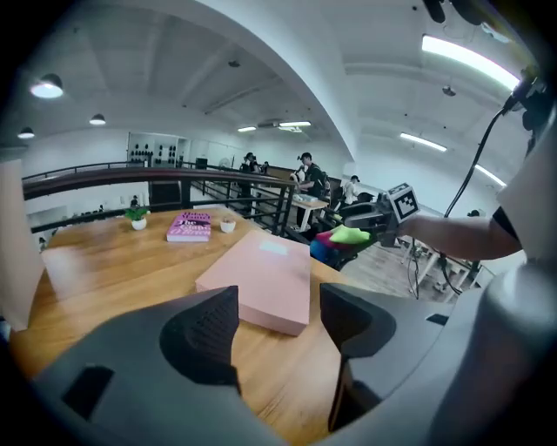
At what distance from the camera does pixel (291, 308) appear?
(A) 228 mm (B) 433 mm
(A) 228 mm
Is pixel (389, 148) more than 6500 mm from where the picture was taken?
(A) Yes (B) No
(B) No
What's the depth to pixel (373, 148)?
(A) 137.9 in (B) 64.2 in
(A) 137.9 in
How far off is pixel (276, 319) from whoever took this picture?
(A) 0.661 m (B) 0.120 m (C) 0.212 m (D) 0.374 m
(C) 0.212 m
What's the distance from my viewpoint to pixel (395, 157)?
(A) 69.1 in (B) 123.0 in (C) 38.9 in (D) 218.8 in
(B) 123.0 in
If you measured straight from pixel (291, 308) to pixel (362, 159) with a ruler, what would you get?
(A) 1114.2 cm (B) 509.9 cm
(B) 509.9 cm
